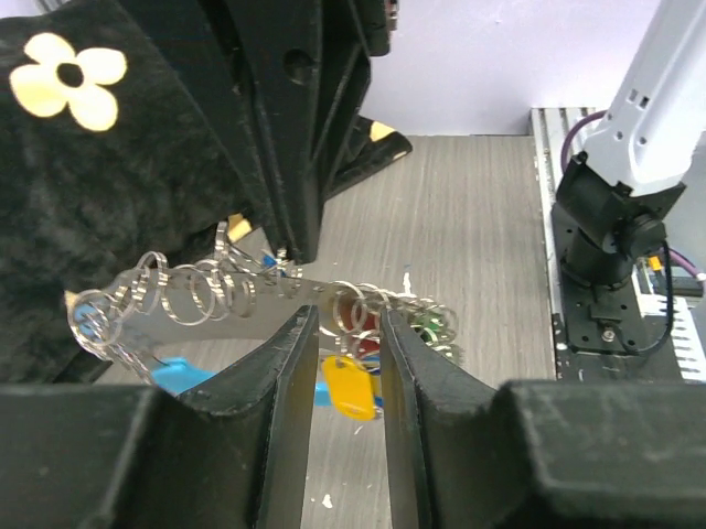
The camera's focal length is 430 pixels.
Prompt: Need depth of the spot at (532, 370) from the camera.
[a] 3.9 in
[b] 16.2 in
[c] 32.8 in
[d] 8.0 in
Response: b

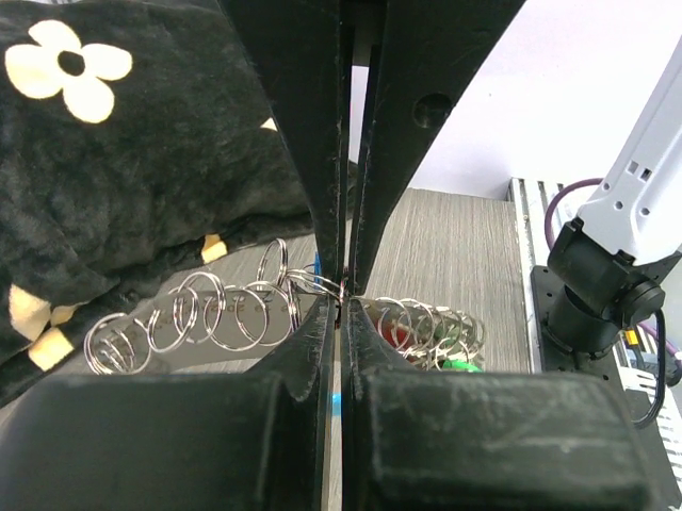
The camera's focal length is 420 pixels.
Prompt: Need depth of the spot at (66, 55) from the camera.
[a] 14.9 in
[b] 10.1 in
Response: a

